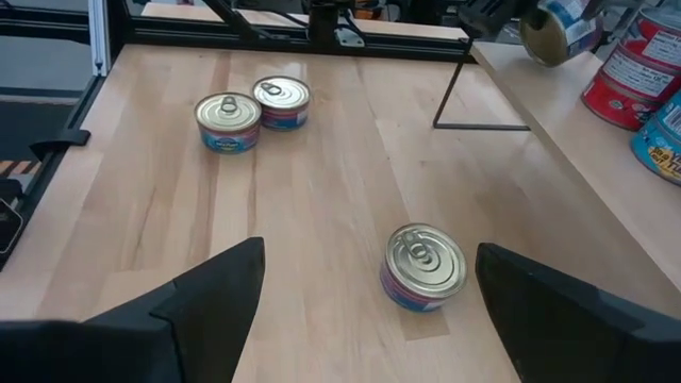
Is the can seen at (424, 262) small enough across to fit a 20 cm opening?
Yes

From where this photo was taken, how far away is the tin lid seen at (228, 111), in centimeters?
45.9 cm

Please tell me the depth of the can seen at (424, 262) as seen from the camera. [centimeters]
34.5 cm

